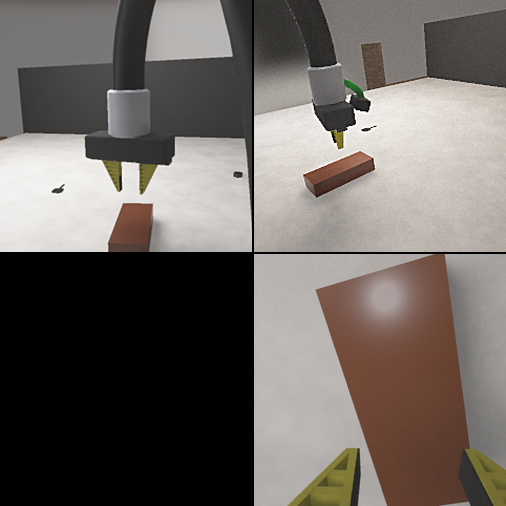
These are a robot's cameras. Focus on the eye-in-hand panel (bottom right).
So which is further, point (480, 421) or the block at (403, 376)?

point (480, 421)

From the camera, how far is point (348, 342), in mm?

approx. 107 millimetres

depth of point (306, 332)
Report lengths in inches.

approx. 5.3 inches

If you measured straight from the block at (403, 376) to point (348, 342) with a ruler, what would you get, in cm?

approx. 3.1 centimetres

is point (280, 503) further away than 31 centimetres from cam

nope

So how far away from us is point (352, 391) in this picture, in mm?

approx. 117 millimetres

